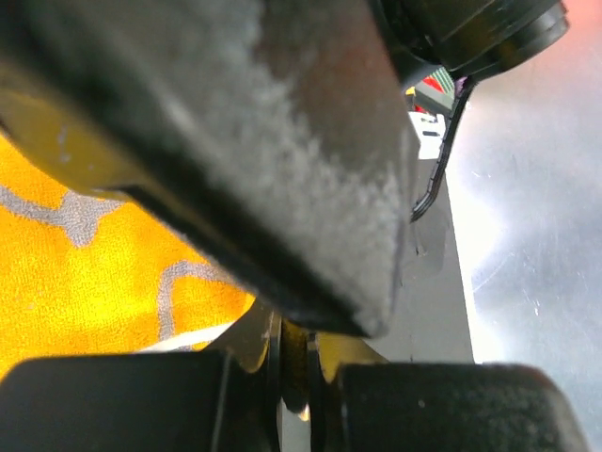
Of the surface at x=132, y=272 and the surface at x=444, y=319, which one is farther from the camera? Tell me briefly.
The surface at x=444, y=319 is farther.
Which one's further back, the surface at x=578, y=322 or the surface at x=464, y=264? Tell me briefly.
It's the surface at x=578, y=322.
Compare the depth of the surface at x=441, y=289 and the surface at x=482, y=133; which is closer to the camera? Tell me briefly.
The surface at x=441, y=289 is closest.
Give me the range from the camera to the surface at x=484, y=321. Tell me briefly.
The camera is 281 mm from the surface at x=484, y=321.
